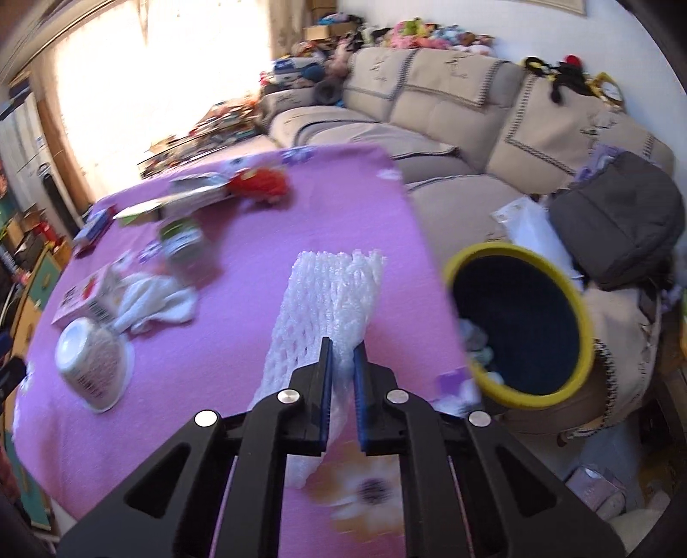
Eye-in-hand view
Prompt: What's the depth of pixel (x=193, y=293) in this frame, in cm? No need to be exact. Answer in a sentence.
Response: Pixel (x=193, y=293) has a depth from the camera of 23 cm.

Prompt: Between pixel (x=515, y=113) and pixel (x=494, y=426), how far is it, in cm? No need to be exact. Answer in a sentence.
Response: The straight-line distance between pixel (x=494, y=426) and pixel (x=515, y=113) is 127 cm.

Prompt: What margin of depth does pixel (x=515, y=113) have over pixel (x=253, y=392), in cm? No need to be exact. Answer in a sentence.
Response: The extra depth of pixel (x=515, y=113) over pixel (x=253, y=392) is 61 cm.

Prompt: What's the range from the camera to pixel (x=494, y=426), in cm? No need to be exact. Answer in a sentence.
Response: From where the picture was taken, pixel (x=494, y=426) is about 6 cm away.

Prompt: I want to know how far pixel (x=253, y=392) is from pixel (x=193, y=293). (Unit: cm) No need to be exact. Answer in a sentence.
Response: A string stretched from pixel (x=253, y=392) to pixel (x=193, y=293) would measure 12 cm.

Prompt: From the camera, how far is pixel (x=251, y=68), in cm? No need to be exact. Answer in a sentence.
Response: The camera is separated from pixel (x=251, y=68) by 192 cm.

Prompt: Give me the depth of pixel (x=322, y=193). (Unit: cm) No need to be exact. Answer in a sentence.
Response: The depth of pixel (x=322, y=193) is 33 cm.

